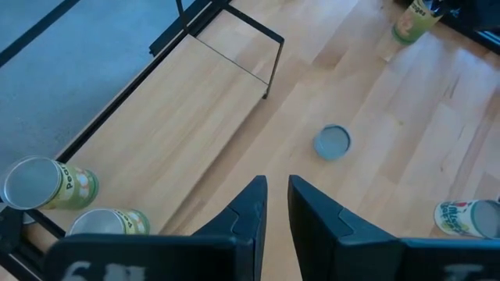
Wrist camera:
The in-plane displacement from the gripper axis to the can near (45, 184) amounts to 27cm left and 10cm down.
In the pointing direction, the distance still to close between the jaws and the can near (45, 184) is 18cm.
